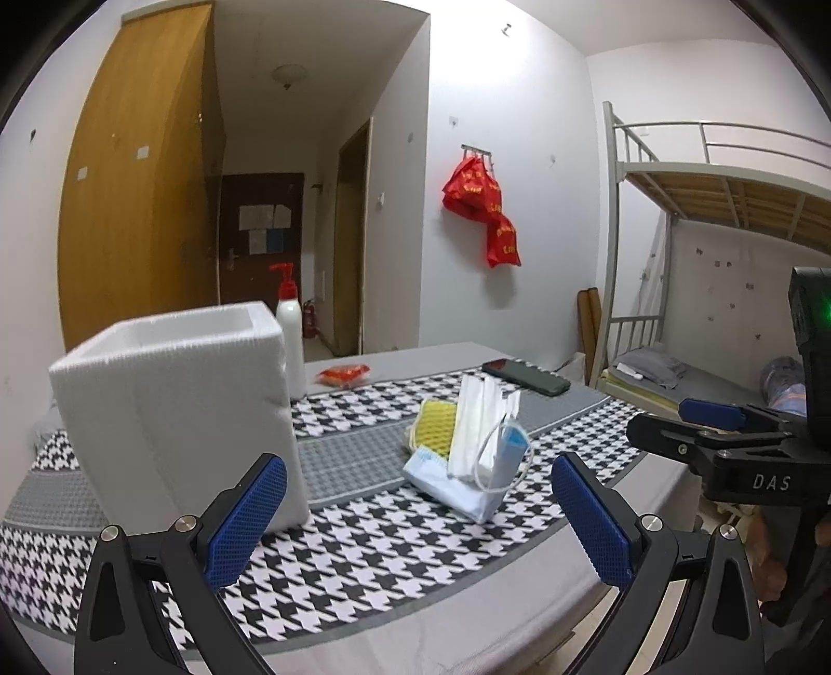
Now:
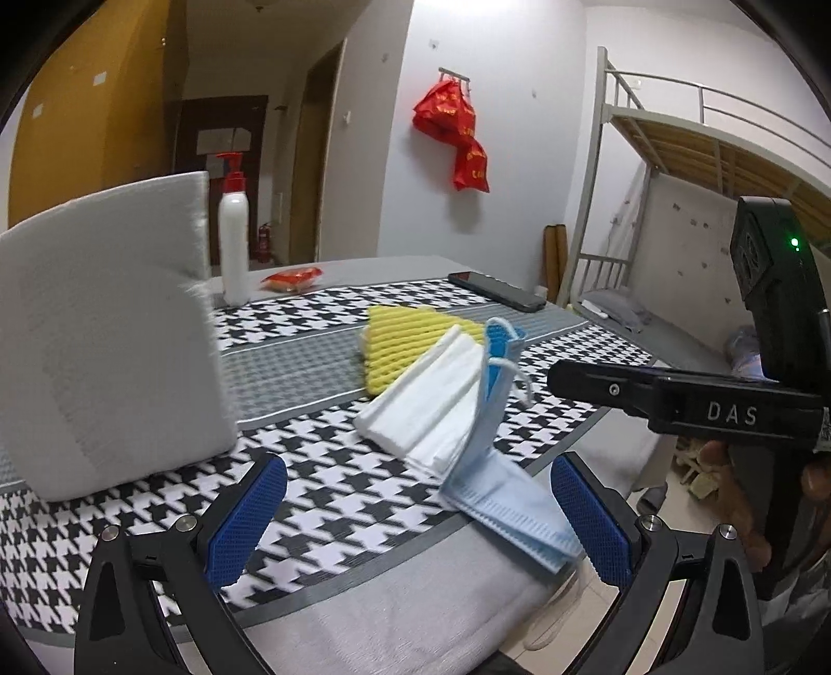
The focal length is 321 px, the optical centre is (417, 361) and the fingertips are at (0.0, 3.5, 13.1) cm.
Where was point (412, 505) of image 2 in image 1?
[441, 566]
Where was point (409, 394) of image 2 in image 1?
[445, 481]
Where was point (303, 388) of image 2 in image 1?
[359, 476]
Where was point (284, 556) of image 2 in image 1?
[345, 599]
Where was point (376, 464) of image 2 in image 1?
[416, 536]
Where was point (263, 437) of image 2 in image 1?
[328, 515]
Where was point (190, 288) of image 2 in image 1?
[279, 413]
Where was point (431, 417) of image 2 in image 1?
[462, 500]
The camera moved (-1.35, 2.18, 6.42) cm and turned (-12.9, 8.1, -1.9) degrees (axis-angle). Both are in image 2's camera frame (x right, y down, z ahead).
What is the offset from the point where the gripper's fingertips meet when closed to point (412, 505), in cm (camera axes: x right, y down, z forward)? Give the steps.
Same point in image 1: (441, 566)
Lens distortion: too large to triangulate
Estimated depth ≈ 16.4 cm
Right of the camera ≈ -0.3 cm
Down from the camera ≈ 8.0 cm
From the fingertips = (right, down, depth) - fingertips = (-0.3, 8.0, 16.4) - (0.0, 3.5, 13.1) = (-0.3, 4.5, 3.3) cm
Would closing now pinch that exact spot? no
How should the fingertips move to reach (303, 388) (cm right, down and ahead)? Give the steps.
Same point in image 1: (359, 476)
Lens distortion: too large to triangulate
Estimated depth ≈ 24.1 cm
Right of the camera ≈ -9.0 cm
Down from the camera ≈ 2.1 cm
From the fingertips = (right, down, depth) - fingertips = (-9.0, 2.1, 24.1) - (0.0, 3.5, 13.1) = (-9.0, -1.4, 11.0) cm
Would closing now pinch that exact spot? no
